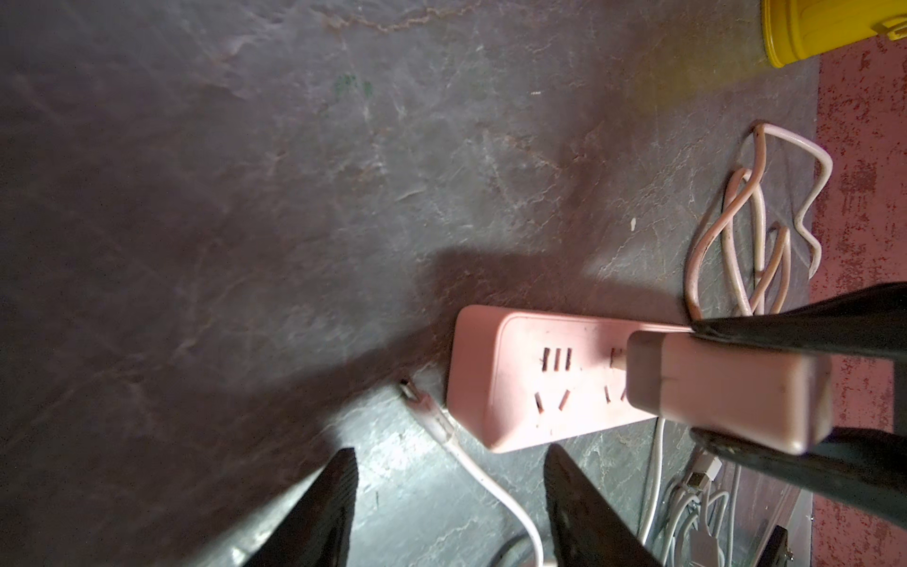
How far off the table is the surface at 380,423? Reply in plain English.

Its height is 0.000 m.

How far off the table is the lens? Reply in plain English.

It's 0.102 m up.

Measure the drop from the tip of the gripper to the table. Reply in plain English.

I'd estimate 0.026 m.

